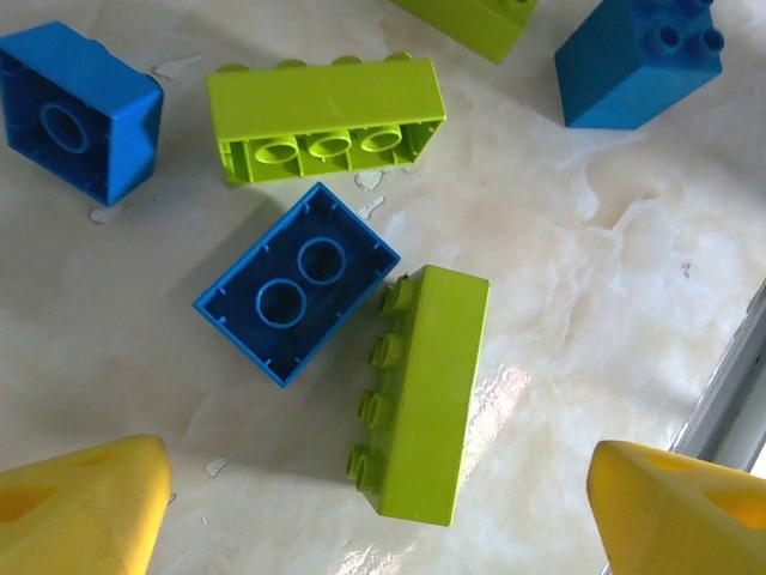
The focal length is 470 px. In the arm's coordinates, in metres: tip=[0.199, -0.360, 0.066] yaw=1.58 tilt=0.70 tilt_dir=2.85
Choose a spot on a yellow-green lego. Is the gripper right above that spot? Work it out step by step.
Yellow-green lego: pixel (405, 467)
Where the gripper would land: (337, 438)
Error right in the image ≈ 0.012 m
Error up in the image ≈ -0.004 m
Image right, in the arm's axes = (cos(yaw), sin(yaw)) = (cos(1.58), sin(1.58)) = (-0.009, 1.000)
Image up, in the arm's axes = (-sin(yaw), cos(yaw)) = (-1.000, -0.009)
Move = error right × image right + error up × image up = 0.012 × (-0.009, 1.000) + (-0.004) × (-1.000, -0.009) = (0.004, 0.012) m
Goal = tip + move = (0.199, -0.360) + (0.004, 0.012) = (0.203, -0.348) m
Length of the move = √(0.004² + 0.012²) = 0.013 m
Lined up (within 0.02 m)? 0.013 < 0.02, so yes
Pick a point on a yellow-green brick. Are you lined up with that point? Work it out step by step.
Yellow-green brick: pixel (487, 26)
Where the gripper would land: (337, 438)
Error right in the image ≈ 0.047 m
Error up in the image ≈ 0.141 m
Image right, in the arm's axes = (cos(yaw), sin(yaw)) = (cos(1.58), sin(1.58)) = (-0.009, 1.000)
Image up, in the arm's axes = (-sin(yaw), cos(yaw)) = (-1.000, -0.009)
Move = error right × image right + error up × image up = 0.047 × (-0.009, 1.000) + 0.141 × (-1.000, -0.009) = (-0.141, 0.046) m
Goal = tip + move = (0.199, -0.360) + (-0.141, 0.046) = (0.058, -0.314) m
Length of the move = √((-0.141)² + 0.046²) = 0.148 m
Lined up (within 0.02 m)? 0.148 ≥ 0.02, so no
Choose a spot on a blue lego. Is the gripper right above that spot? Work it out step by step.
Blue lego: pixel (84, 113)
Where the gripper would land: (337, 438)
Error right in the image ≈ -0.070 m
Error up in the image ≈ 0.081 m
Image right, in the arm's axes = (cos(yaw), sin(yaw)) = (cos(1.58), sin(1.58)) = (-0.009, 1.000)
Image up, in the arm's axes = (-sin(yaw), cos(yaw)) = (-1.000, -0.009)
Move = error right × image right + error up × image up = -0.070 × (-0.009, 1.000) + 0.081 × (-1.000, -0.009) = (-0.080, -0.071) m
Goal = tip + move = (0.199, -0.360) + (-0.080, -0.071) = (0.119, -0.431) m
Length of the move = √((-0.080)² + (-0.071)²) = 0.107 m
Lined up (within 0.02 m)? 0.107 ≥ 0.02, so no
